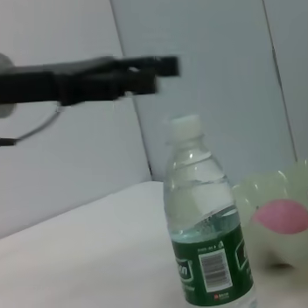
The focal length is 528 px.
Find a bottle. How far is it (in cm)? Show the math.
Pixel: (201, 225)
Endpoints: (167, 223), (236, 208)
Size in the image = sqrt((236 - 167)**2 + (223 - 208)**2) = 71 px
Actual size ~ 5.7 cm
Distance from the camera = focal length * actual size / size in the image = 528 * 5.7 / 71 = 42.4 cm
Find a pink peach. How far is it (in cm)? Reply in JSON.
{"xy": [283, 216], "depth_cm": 51.4}
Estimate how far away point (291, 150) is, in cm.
71.0
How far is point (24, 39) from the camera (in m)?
0.897
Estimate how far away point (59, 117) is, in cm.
93.1
